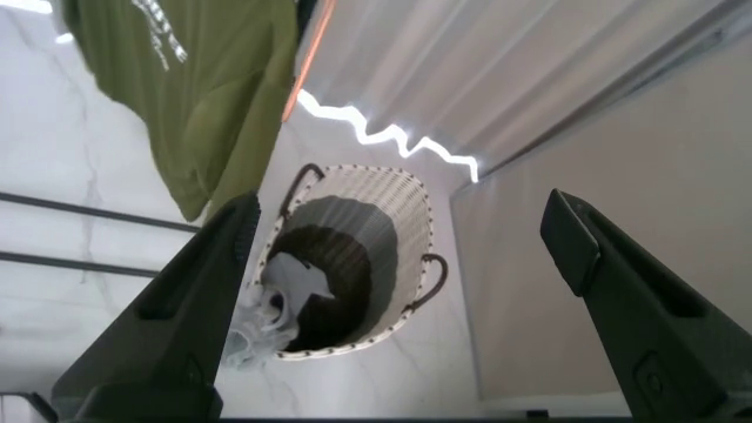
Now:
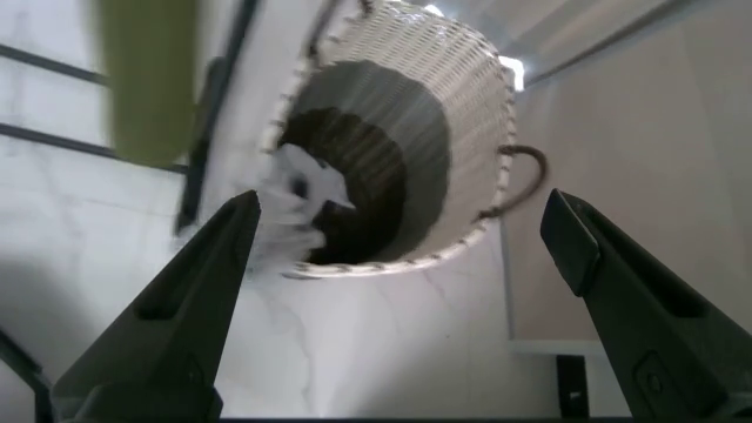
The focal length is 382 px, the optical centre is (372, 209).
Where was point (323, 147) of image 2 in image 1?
[308, 252]
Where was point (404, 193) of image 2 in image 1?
[371, 284]
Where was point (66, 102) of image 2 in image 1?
[119, 239]
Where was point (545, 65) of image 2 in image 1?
[491, 161]
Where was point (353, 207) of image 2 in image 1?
[333, 297]
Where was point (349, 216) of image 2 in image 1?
[331, 304]
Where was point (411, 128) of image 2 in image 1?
[372, 234]
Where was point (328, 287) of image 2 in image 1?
[316, 364]
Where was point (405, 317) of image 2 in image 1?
[383, 386]
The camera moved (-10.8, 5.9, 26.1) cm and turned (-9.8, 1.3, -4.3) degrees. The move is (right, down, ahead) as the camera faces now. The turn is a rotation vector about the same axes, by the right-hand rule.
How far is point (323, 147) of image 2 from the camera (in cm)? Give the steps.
Match in image 1: (308, 252)
Lens distortion: small
With the camera's turn undone = (308, 252) rotated by (9.8, -1.3, 4.3) degrees = (299, 181)
Shift in y = 181 - 147 = 34 px
Pixels from centre = 181 - 209 = -28 px
Depth = (focal length × move down - pixels from centre × move ahead) / shift = (382 × 5.9 - (-28) × 26.1) / 34 = (2253.8 - (-730.8)) / 34 = 2984.6 / 34 = 87.8 cm
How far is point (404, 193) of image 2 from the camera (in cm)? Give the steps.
Match in image 1: (371, 284)
Lens distortion: small
With the camera's turn undone = (371, 284) rotated by (9.8, -1.3, 4.3) degrees = (359, 217)
Shift in x = 359 - 404 = -45 px
Pixels from centre = 359 - 372 = -13 px
Depth = (focal length × move right - pixels from centre × move ahead) / shift = (382 × (-10.8) - (-13) × 26.1) / (-45) = (-4125.6 - (-339.3)) / (-45) = -3786.3 / (-45) = 84.1 cm
